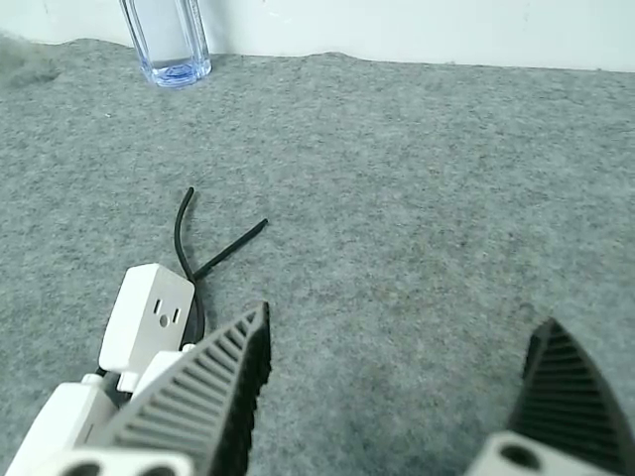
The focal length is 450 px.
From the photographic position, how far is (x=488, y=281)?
0.811 ft

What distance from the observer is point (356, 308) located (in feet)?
0.781

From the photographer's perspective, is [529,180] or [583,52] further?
[583,52]

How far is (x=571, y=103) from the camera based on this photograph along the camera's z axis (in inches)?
14.28

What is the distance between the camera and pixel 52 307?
0.805ft

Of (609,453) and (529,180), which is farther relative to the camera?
(529,180)

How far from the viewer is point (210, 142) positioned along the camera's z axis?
346 millimetres

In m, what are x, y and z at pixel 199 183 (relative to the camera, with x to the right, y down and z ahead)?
(-0.081, -0.039, 0.313)

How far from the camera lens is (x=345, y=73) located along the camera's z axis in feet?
1.344

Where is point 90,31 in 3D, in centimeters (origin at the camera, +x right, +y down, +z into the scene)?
(-23.1, -21.4, 46.1)

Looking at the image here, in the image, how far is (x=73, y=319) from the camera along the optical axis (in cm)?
23.9

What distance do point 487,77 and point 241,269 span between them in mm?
286

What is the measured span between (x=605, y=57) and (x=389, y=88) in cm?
18.7

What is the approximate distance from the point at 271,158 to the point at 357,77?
0.438ft

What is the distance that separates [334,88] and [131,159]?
0.589 ft

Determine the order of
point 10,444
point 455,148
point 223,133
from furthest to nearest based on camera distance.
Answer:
point 223,133
point 455,148
point 10,444

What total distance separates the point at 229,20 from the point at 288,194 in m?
0.224

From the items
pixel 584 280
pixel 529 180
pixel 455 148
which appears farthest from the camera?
pixel 455 148

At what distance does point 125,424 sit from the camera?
0.267 ft

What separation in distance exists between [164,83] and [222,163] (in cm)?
13.0

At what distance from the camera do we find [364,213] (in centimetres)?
28.6

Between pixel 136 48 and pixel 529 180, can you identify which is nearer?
pixel 529 180

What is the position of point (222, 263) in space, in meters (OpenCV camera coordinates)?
(-0.054, 0.014, 0.263)
